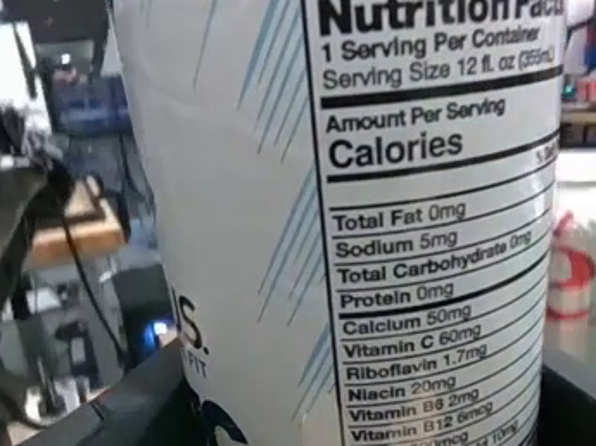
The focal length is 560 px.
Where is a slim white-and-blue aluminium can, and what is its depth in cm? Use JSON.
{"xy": [342, 82], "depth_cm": 5.3}
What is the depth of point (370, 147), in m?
0.055
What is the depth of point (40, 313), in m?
2.511
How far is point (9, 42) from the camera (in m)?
3.539
